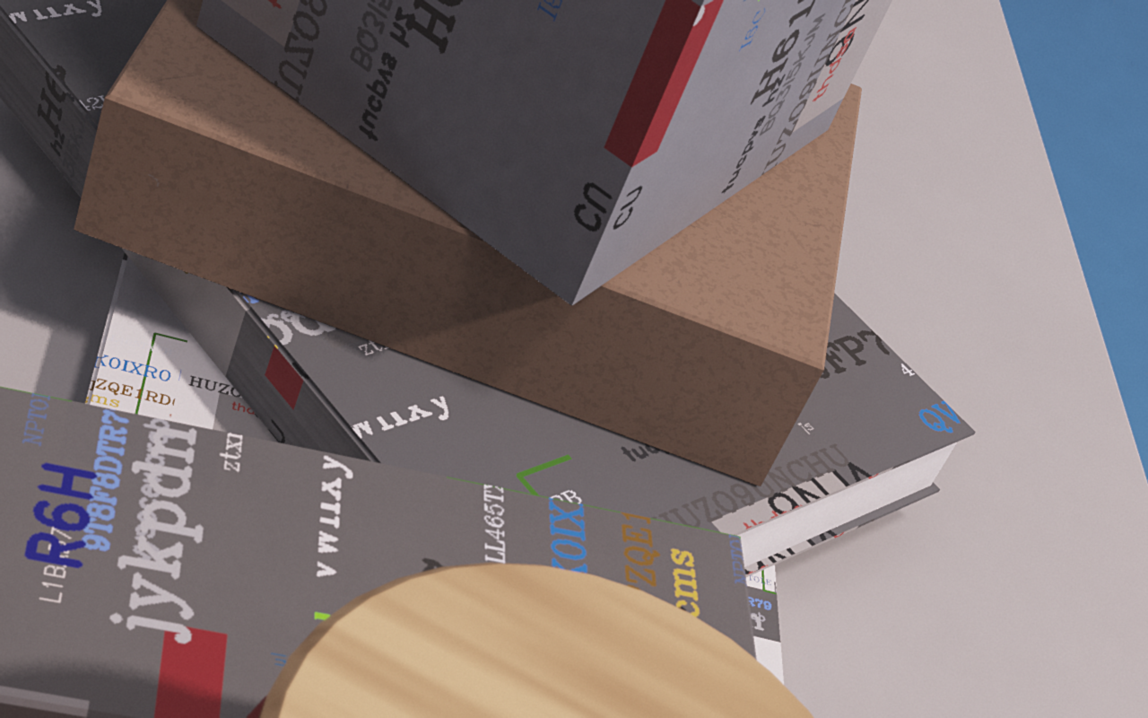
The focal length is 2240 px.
[request] Which of pixel (1004, 35) and pixel (121, 475) is at the greater distance from the camera? Reply in plain English.
[reply] The farther one is pixel (1004, 35).
[request] distance camera pixel (44, 84)
Use centimetres. A rough figure will do. Reply in plain English.
[reply] 52 centimeters or so.
[request] In this image, is pixel (395, 634) over 54 centimeters away from the camera? True or false?
[reply] False
[request] Give me the direct distance from pixel (137, 409) to pixel (395, 634). Use centimetres. A rough figure will do. Reply in plain English.
[reply] I'd say 21 centimeters.
[request] need distance pixel (553, 165) to pixel (474, 646)
Use centimetres. A rough figure will do. Reply in plain English.
[reply] Looks like 18 centimeters.
